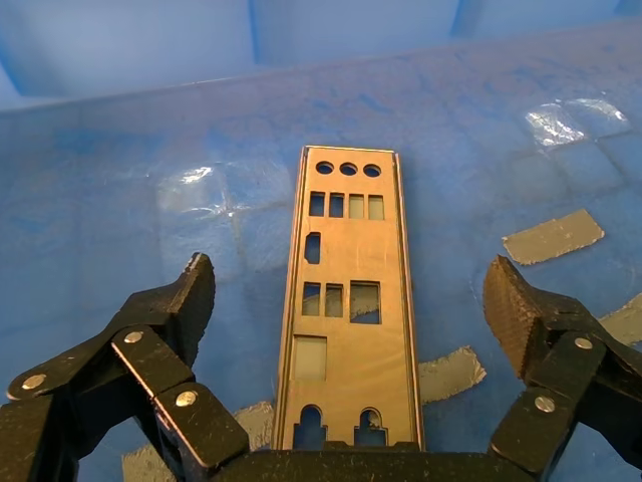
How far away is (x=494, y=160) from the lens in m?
0.225

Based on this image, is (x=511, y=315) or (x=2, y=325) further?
(x=2, y=325)

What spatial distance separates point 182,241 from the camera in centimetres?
19.6

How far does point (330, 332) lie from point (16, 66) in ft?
0.728

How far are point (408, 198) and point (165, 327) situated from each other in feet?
0.438

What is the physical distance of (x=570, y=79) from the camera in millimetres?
264

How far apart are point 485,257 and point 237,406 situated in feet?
0.392

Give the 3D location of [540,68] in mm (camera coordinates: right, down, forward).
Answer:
(137, -108, 270)

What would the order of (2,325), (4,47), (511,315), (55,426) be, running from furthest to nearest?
(4,47) → (2,325) → (511,315) → (55,426)

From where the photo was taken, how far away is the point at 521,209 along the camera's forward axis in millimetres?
206

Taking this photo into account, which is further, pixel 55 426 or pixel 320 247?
pixel 320 247

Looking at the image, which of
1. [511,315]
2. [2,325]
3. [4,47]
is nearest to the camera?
[511,315]

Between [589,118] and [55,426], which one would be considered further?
[589,118]

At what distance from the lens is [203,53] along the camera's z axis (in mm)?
251

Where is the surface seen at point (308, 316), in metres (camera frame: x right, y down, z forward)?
(-0.005, 0.029, 0.169)

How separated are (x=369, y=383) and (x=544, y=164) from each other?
0.150 m

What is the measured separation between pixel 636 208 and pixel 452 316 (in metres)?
0.114

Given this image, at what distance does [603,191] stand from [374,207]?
0.380ft

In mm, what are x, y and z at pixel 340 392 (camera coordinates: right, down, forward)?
(7, 53, 152)

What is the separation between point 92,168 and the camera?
8.76 inches

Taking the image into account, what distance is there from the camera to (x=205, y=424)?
80 millimetres

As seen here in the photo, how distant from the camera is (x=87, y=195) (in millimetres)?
212

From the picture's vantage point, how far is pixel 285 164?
22.3 cm
